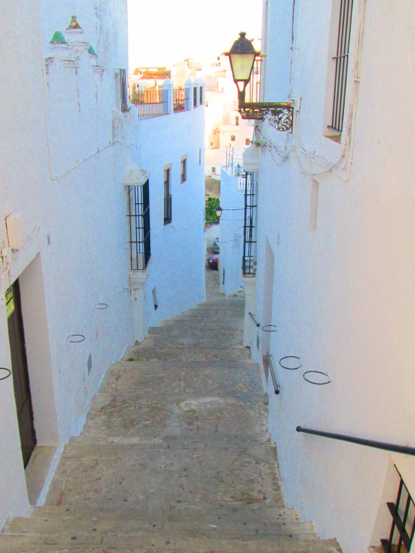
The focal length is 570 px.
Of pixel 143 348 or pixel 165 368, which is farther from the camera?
pixel 143 348

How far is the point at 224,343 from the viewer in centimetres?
1218

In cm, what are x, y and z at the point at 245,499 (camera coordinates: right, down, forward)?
(38, 226, 573)

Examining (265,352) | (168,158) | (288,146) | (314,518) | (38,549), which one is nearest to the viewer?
(38,549)

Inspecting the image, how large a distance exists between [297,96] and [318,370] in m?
3.10

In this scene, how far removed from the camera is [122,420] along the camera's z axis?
742 cm

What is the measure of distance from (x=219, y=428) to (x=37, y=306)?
3033mm

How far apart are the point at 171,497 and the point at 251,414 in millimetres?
2411

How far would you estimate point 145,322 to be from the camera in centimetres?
1269

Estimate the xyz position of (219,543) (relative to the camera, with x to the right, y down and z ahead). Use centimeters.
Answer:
(9, 189, 400)

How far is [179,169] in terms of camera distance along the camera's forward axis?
667 inches

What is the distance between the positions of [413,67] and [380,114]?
519 mm

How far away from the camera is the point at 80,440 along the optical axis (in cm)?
667

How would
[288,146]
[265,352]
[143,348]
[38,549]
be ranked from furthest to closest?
[143,348] → [265,352] → [288,146] → [38,549]

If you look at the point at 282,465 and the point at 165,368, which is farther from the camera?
the point at 165,368

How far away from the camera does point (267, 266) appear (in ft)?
30.9

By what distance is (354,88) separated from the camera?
3.89 metres

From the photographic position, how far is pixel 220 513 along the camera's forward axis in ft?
16.8

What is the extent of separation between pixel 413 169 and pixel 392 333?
34.1 inches

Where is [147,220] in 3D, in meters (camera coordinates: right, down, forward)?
(-1.31, -1.23, 12.47)

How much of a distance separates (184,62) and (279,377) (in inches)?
953

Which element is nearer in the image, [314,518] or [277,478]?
[314,518]

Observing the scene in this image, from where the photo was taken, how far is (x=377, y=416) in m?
3.28
